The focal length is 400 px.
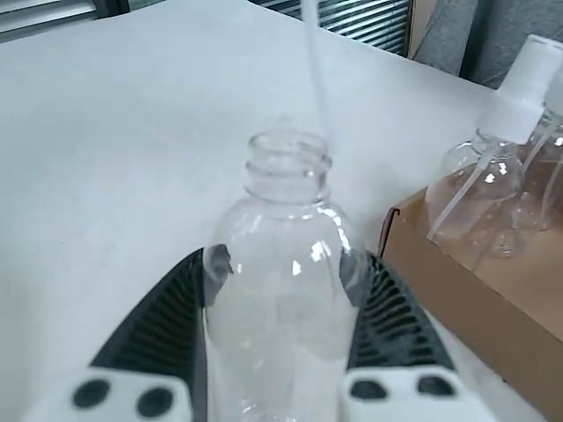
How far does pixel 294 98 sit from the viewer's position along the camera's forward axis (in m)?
0.50

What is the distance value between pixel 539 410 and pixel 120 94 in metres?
0.51

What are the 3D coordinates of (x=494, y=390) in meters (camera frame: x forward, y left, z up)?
(0.212, -0.109, -0.096)

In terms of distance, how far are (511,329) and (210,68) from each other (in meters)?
0.51

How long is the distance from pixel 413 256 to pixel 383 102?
0.30 meters

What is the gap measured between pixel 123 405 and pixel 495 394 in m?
0.21

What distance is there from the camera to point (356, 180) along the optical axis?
36.2cm

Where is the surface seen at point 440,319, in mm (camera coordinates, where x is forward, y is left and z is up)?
(234, -88, -64)

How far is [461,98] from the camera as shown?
47.6 cm

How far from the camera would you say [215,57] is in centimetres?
60.4

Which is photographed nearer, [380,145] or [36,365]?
[36,365]

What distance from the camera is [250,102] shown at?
488 millimetres

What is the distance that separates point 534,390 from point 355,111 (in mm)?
347

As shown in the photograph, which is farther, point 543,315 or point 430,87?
point 430,87

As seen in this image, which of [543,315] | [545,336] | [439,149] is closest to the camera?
[545,336]

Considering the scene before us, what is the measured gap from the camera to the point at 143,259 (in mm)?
284

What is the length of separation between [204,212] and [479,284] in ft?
0.70

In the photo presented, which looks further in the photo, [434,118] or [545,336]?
[434,118]

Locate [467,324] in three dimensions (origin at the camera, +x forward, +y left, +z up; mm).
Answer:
(216, -97, -62)

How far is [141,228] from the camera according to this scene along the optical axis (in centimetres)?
31.1

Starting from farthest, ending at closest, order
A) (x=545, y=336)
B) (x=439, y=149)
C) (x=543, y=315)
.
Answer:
(x=439, y=149), (x=543, y=315), (x=545, y=336)

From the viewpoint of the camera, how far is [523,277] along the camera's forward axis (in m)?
0.27

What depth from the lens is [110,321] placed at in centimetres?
24.4
